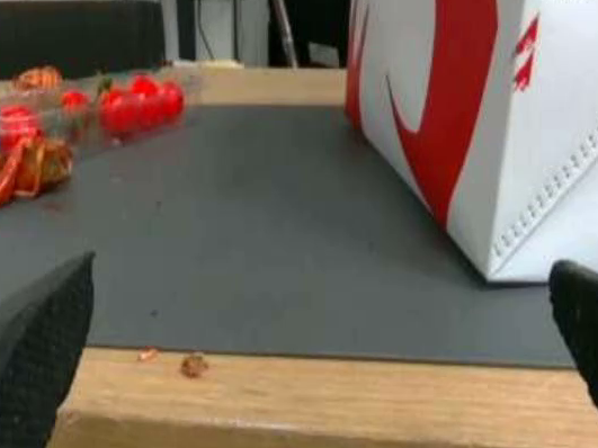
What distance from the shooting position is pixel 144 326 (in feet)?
0.736

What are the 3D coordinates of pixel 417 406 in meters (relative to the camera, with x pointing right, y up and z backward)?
(0.040, -0.046, -0.184)

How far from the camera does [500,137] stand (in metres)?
0.235

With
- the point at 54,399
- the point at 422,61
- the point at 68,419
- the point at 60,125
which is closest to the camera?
the point at 54,399

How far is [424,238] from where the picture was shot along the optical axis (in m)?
0.297

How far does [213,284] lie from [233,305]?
0.020 m

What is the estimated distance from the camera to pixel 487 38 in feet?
0.796

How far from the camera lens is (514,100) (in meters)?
0.227

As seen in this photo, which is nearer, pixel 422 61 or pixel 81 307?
pixel 81 307

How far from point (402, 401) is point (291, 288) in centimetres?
7.8

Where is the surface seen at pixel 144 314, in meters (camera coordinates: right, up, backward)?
(-0.066, -0.029, -0.231)

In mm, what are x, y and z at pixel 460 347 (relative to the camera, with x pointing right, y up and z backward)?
(62, -36, -212)

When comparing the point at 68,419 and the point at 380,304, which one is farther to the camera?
the point at 380,304

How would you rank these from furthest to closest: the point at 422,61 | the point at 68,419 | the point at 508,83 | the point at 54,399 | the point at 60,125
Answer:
the point at 60,125 > the point at 422,61 > the point at 508,83 > the point at 68,419 > the point at 54,399

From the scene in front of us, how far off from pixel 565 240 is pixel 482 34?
7.8cm

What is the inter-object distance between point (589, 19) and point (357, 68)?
0.699 feet

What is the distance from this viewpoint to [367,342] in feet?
0.707

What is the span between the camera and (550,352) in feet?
0.684

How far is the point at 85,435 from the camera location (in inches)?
7.17

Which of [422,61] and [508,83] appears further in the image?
[422,61]

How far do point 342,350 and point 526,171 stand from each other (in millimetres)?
99

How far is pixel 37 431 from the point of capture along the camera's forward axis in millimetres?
91

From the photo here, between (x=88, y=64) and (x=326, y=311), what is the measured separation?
600mm
